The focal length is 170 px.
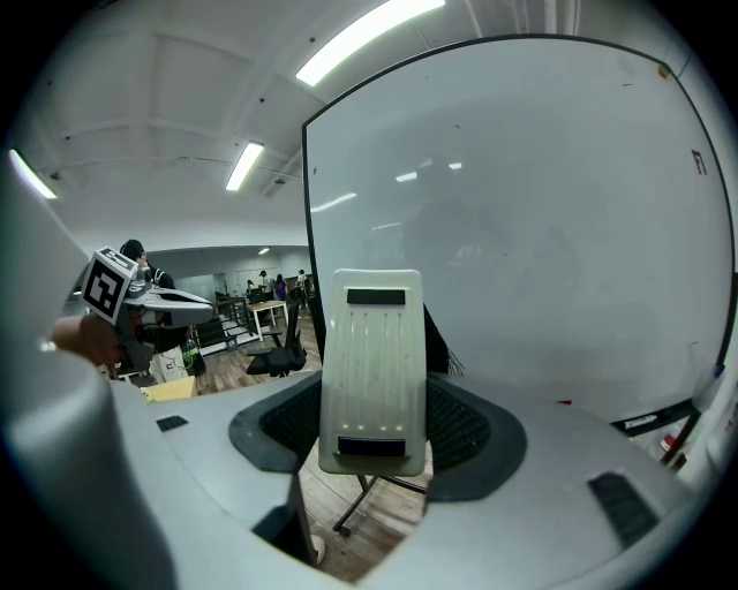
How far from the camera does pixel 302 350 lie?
1.705 m

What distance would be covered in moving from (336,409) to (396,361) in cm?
4.0

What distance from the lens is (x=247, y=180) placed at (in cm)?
287.9

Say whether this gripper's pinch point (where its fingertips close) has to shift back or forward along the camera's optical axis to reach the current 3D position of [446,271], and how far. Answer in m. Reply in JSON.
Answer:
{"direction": "forward", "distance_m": 0.195}

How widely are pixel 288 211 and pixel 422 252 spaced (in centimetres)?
500.1

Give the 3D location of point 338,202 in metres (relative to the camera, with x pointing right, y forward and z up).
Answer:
(-0.086, 0.405, 0.222)

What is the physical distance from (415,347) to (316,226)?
18.19 inches

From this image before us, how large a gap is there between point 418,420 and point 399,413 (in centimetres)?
1.0

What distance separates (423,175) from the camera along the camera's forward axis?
289 millimetres

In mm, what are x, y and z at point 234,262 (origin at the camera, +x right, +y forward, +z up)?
(-4064, 4307, 840)

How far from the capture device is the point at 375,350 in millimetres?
85

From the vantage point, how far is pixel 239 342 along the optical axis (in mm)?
3086

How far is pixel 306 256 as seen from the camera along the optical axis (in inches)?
196.59

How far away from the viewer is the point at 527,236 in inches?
8.62

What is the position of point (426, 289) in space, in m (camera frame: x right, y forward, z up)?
(0.103, 0.327, 0.002)

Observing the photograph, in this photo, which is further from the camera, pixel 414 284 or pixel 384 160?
pixel 384 160

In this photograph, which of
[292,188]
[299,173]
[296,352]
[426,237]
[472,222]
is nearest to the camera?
[472,222]

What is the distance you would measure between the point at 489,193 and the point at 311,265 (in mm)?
459

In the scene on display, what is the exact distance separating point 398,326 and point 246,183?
4.674m

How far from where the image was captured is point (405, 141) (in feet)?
0.955

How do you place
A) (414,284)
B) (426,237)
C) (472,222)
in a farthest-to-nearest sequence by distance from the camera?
(426,237) → (472,222) → (414,284)

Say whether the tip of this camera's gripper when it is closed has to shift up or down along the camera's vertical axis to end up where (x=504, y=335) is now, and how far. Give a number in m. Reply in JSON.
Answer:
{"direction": "down", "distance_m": 0.027}

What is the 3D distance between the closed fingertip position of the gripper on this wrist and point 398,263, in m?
0.272

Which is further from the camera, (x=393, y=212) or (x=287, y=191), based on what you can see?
(x=287, y=191)

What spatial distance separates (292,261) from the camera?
4.852 metres

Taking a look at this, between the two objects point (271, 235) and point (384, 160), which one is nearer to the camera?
point (384, 160)

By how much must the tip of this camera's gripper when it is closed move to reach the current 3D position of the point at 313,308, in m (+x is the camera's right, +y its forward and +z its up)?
(-0.173, 0.399, 0.000)
